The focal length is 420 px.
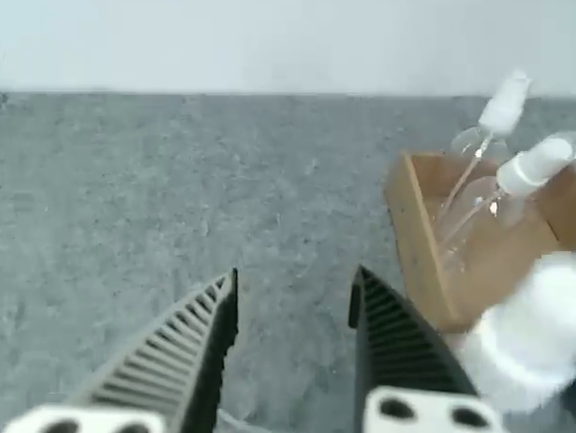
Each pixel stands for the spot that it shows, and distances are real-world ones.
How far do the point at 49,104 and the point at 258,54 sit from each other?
7.82 inches

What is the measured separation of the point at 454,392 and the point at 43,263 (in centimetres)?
28.1

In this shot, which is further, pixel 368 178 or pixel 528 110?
pixel 528 110

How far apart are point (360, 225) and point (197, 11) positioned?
0.248 metres

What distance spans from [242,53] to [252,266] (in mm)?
238

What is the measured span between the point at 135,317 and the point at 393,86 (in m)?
0.355

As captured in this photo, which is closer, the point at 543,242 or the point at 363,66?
the point at 543,242

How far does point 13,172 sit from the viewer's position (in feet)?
1.051

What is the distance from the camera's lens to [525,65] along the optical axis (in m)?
0.478

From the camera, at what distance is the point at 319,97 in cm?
41.6

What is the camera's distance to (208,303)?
0.110m

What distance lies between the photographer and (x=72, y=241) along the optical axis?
29.4cm

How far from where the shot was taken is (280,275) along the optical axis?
295 millimetres

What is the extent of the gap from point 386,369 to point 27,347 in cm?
24.8

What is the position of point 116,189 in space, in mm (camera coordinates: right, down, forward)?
(-130, -20, 322)

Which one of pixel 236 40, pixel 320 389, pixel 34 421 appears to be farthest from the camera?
pixel 236 40

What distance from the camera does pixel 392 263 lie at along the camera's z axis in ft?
1.018

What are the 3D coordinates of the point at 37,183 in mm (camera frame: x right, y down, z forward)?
(-188, -25, 318)

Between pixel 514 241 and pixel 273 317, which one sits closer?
pixel 273 317

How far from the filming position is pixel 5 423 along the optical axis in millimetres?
230

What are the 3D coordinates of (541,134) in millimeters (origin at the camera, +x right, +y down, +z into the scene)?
(257, -83, 432)

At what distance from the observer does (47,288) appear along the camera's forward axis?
274 mm

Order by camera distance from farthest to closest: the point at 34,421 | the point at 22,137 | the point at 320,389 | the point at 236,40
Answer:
1. the point at 236,40
2. the point at 22,137
3. the point at 320,389
4. the point at 34,421
